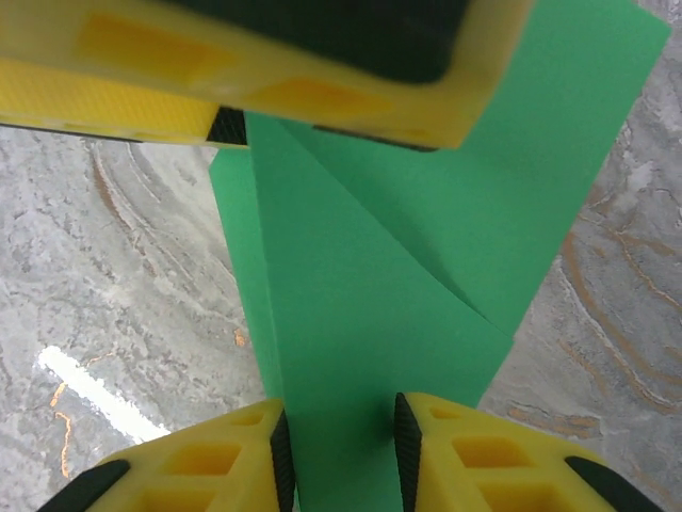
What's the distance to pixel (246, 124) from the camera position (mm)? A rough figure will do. 83
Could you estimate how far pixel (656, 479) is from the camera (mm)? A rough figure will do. 105
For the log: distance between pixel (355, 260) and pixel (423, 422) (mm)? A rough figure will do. 38
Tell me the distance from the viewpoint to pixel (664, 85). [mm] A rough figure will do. 119
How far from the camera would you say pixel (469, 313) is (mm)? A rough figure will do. 107
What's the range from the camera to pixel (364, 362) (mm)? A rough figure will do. 97
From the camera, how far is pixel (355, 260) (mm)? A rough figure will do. 97
